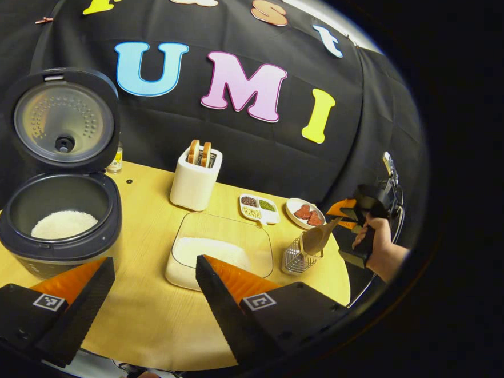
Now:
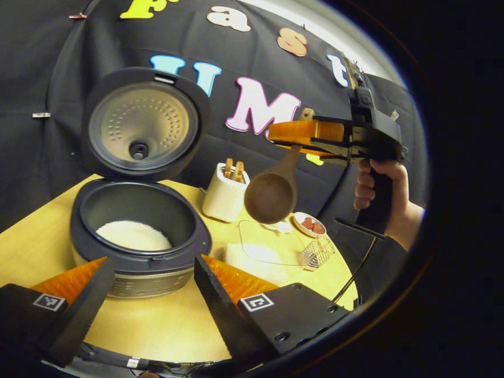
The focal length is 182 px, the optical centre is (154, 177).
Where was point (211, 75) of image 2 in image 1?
[178, 54]
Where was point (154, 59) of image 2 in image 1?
[118, 47]
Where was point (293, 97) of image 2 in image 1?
[277, 68]
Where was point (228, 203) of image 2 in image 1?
[193, 190]
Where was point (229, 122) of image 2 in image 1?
[204, 100]
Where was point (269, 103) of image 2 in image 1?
[248, 76]
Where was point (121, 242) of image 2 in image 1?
[58, 229]
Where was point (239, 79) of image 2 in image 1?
[211, 54]
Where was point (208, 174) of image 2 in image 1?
hidden
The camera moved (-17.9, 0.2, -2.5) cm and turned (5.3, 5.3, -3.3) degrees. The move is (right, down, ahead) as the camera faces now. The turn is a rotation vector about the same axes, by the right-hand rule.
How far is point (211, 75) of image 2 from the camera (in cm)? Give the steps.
Same point in image 1: (178, 54)
Lens distortion: too large to triangulate
Depth ≈ 66.5 cm
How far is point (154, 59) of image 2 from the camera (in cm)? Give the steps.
Same point in image 1: (118, 47)
Lens distortion: too large to triangulate
Depth ≈ 66.5 cm
